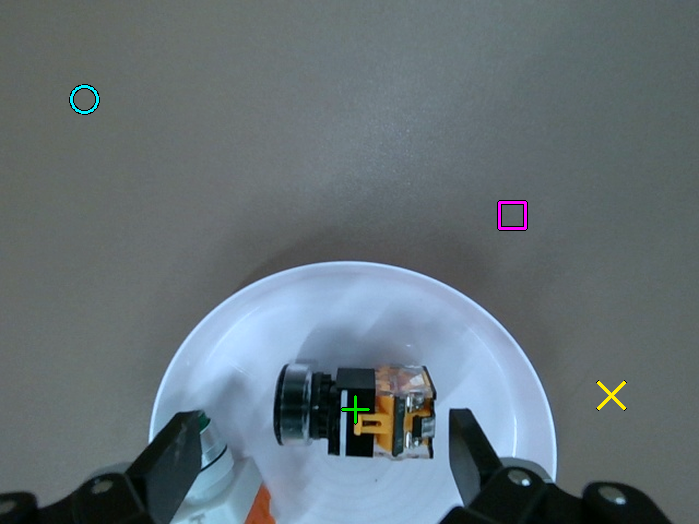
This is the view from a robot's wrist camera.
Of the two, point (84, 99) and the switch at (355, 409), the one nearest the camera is the switch at (355, 409).
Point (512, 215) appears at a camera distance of 8in.
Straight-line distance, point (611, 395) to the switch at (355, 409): 5in.
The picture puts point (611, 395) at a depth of 8in.
